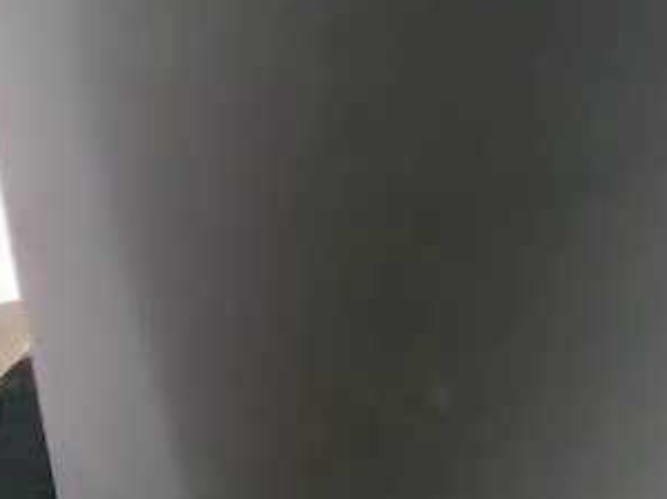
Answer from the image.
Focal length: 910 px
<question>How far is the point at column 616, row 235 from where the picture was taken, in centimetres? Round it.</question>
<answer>5 centimetres</answer>
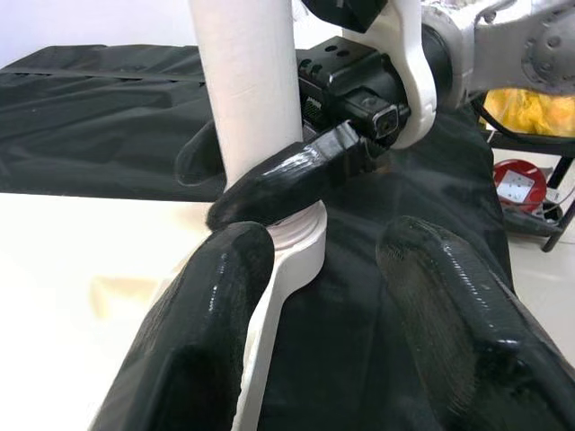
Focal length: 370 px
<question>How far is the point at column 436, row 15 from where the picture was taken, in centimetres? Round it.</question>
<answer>18 centimetres</answer>
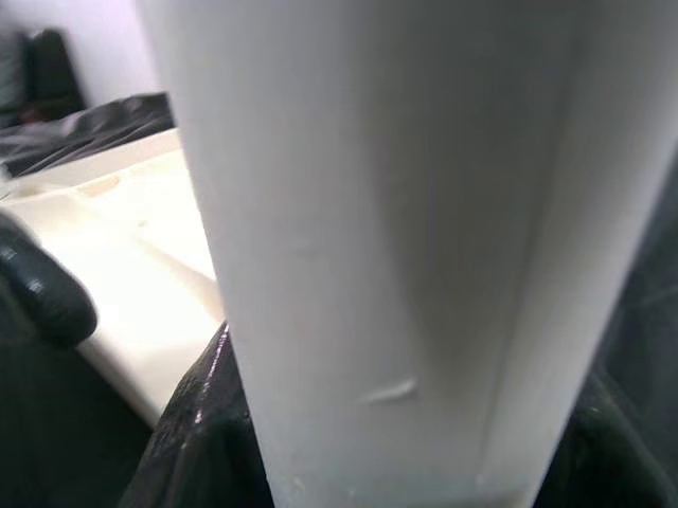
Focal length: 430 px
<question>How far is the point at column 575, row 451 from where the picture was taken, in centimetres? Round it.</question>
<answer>6 centimetres</answer>
